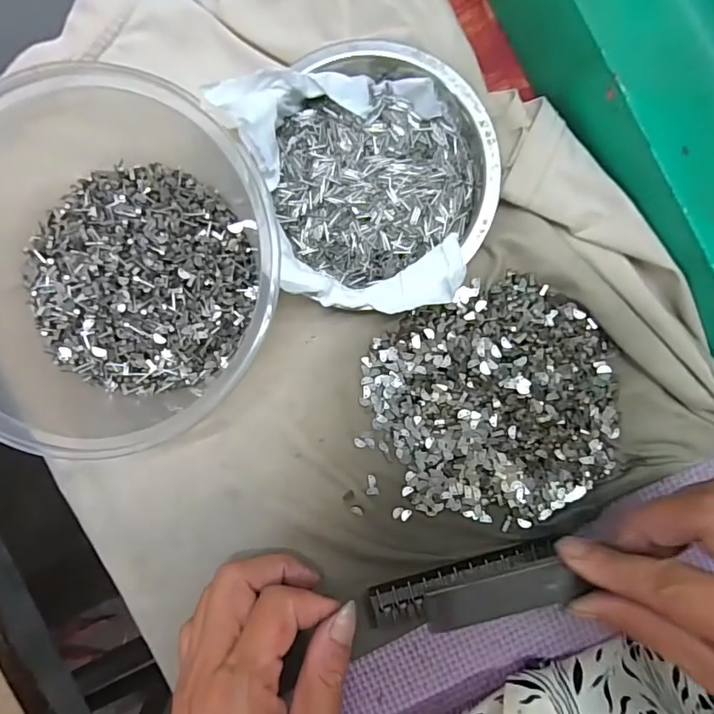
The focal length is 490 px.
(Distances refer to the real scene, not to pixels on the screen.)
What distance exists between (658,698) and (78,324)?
0.349 metres

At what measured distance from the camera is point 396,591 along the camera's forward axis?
238 millimetres

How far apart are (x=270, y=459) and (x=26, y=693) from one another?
153mm

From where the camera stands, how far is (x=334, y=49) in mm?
230

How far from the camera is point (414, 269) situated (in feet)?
0.771

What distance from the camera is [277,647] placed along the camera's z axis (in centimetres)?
19.3

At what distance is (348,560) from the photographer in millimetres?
247

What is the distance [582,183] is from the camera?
0.765 feet

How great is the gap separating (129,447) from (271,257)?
87 mm

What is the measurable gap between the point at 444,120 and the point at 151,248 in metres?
0.155

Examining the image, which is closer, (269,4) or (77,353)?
(77,353)

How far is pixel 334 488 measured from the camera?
0.248m

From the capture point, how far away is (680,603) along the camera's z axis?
0.573 ft

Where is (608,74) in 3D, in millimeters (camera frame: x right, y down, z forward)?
(107, -120, 213)

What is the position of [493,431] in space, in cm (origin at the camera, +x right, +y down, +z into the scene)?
(6.7, 3.7, 24.2)

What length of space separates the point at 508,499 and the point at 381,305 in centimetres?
11.8

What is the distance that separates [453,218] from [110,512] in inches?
9.08

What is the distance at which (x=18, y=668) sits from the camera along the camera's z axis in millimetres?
221

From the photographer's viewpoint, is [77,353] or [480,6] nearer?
[77,353]

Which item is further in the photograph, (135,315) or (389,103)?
(389,103)

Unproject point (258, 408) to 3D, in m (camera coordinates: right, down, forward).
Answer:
(-0.050, 0.027, 0.247)
